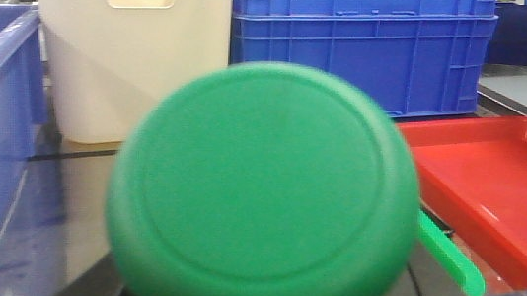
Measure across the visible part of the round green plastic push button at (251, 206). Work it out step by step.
Actual span ~ 4.4 cm
Edge pixels: (107, 206), (417, 206)
Span in pixels = 417 - 107 = 310 px
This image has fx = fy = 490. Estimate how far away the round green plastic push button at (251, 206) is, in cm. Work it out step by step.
Distance from the camera = focal length * actual span / span in pixels = 490 * 4.4 / 310 = 7.0 cm
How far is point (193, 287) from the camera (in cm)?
6.3
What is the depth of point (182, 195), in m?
0.068
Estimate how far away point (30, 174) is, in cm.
56.8
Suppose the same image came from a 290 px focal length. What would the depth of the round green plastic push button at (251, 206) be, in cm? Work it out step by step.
Distance from the camera = focal length * actual span / span in pixels = 290 * 4.4 / 310 = 4.1 cm
